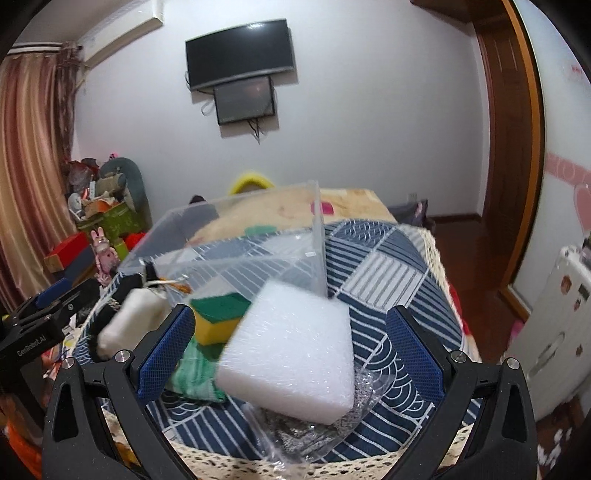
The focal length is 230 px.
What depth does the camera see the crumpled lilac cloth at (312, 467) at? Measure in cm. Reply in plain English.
There isn't a crumpled lilac cloth in this view.
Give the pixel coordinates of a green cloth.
(195, 373)
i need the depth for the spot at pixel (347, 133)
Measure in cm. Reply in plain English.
145 cm from the camera.
